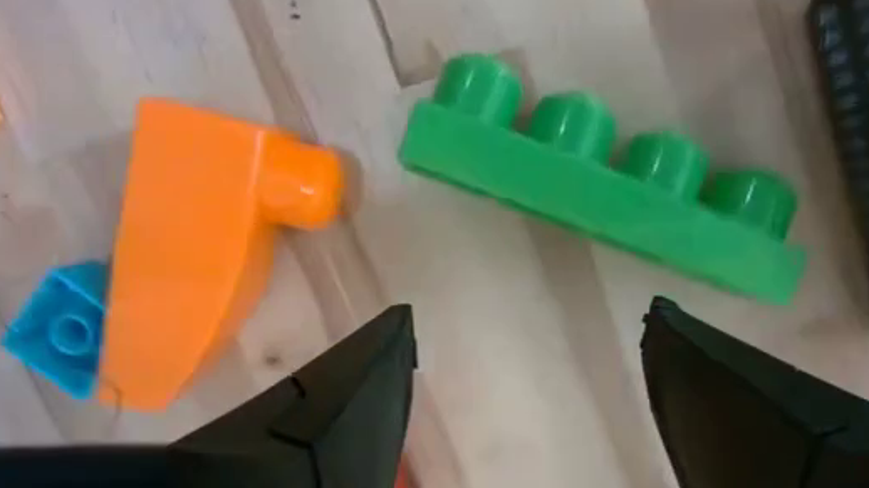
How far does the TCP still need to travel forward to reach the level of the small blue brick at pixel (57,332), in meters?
Something like 0.056 meters.
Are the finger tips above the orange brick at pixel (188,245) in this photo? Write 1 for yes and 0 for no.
0.
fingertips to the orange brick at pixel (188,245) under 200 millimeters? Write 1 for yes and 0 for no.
1
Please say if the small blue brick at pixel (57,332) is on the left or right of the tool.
Pretty sure it's left.
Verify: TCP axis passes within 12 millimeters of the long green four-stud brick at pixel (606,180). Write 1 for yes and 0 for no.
0
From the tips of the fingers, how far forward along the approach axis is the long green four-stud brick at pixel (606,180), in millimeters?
The long green four-stud brick at pixel (606,180): 59 millimeters.
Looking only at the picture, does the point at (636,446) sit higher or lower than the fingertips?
The point at (636,446) is lower in the picture.
